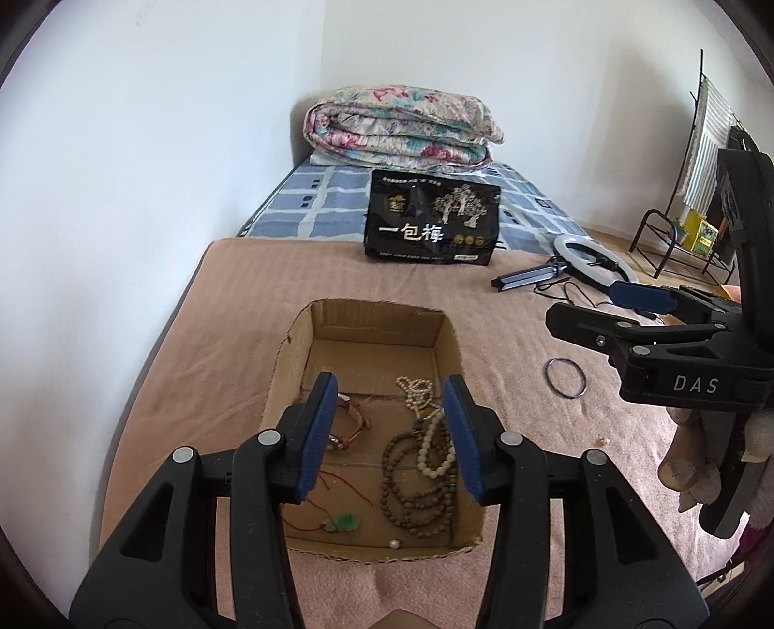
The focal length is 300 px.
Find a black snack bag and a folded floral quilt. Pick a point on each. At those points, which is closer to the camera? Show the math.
Black snack bag: at (433, 225), depth ≈ 49.1 cm
Folded floral quilt: at (401, 128), depth ≈ 94.1 cm
Comparison: 49.1 < 94.1
Answer: black snack bag
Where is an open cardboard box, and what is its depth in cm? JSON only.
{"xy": [450, 338], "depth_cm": 32.1}
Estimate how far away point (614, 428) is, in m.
0.285
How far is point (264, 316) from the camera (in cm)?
38.9
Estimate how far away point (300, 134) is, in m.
1.009
